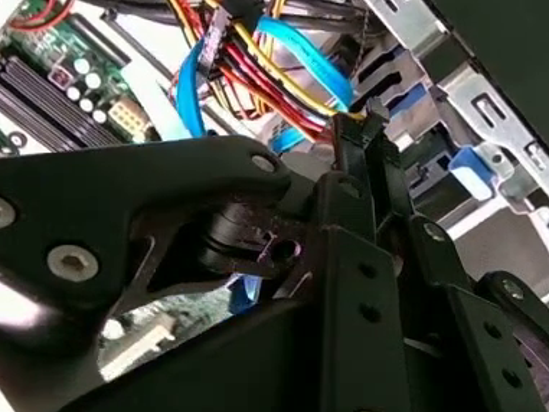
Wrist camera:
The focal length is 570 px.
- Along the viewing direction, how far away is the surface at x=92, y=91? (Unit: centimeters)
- 33 centimeters
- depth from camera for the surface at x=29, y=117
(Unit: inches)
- 13 inches
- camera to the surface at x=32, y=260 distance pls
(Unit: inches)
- 3 inches
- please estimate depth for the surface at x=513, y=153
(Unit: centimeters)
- 17 centimeters
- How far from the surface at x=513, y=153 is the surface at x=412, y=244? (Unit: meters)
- 0.07 meters
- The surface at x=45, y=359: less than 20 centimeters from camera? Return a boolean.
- True
